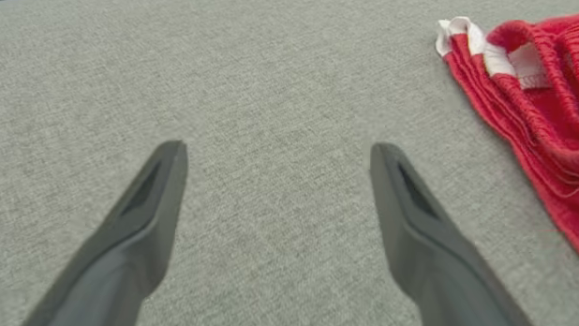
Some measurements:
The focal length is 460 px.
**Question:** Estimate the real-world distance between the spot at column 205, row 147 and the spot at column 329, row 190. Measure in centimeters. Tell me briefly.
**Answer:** Around 5.3 cm, point to point.

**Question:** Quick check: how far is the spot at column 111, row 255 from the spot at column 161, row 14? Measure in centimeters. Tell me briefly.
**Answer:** Best guess: 23.1 cm.

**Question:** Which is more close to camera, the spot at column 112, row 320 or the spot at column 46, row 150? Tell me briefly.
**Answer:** the spot at column 112, row 320

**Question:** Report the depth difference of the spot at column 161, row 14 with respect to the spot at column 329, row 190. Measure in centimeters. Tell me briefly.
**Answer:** About 9.5 cm further away.

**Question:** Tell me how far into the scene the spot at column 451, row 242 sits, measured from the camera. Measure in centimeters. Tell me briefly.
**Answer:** About 8.1 cm from the camera.

